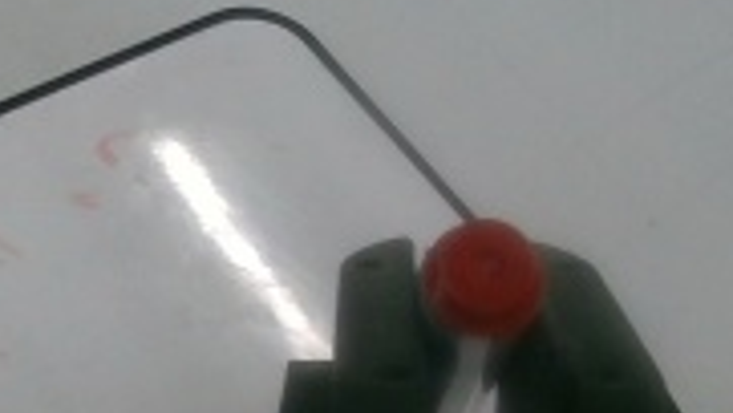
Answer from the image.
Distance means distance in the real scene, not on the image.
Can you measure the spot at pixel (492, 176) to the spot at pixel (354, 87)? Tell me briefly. Approximately 4.3 cm.
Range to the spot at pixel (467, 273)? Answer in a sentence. It's about 8.7 cm away.
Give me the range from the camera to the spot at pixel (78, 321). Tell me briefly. Estimated at 18.3 cm.
